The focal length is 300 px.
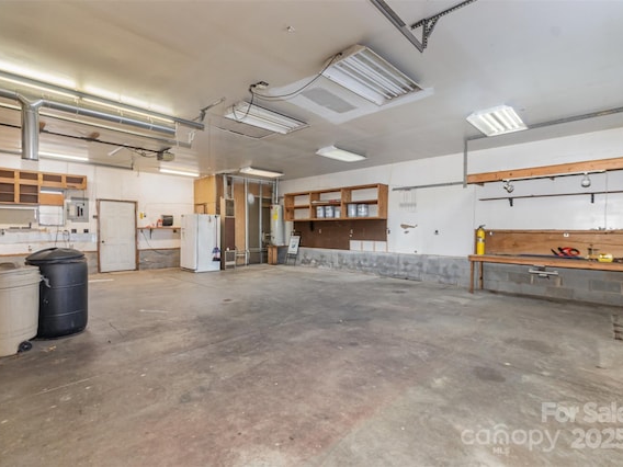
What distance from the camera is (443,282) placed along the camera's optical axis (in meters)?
6.92

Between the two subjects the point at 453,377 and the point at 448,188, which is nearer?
the point at 453,377

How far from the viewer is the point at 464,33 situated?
8.62 ft

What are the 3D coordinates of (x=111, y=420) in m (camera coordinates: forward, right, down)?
(1.92, -1.29, 1.20)

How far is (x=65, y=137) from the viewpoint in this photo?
5.41m

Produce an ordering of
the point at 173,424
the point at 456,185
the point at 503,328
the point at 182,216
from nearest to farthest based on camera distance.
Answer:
the point at 173,424 < the point at 503,328 < the point at 456,185 < the point at 182,216

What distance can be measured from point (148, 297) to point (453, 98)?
5.66m

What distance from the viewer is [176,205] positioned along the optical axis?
9.62 m

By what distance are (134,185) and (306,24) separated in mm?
8041

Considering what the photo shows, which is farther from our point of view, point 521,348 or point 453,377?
point 521,348

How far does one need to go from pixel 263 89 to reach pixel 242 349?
294cm

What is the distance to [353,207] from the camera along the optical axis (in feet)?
27.0

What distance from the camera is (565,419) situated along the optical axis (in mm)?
2024

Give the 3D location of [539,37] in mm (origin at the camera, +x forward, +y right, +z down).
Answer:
(2697, 1975, -1703)

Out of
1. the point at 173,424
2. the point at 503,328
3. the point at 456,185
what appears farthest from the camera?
the point at 456,185

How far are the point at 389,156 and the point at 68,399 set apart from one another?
6775 millimetres

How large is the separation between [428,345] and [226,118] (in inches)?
159

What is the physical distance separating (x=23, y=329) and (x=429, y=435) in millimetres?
3789

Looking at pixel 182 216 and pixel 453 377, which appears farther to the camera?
pixel 182 216

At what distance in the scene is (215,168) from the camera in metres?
8.25

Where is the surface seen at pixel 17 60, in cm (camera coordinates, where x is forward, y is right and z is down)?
(296, -294, -173)

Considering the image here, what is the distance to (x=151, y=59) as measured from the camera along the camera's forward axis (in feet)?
9.73

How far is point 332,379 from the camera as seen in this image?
2.50 m
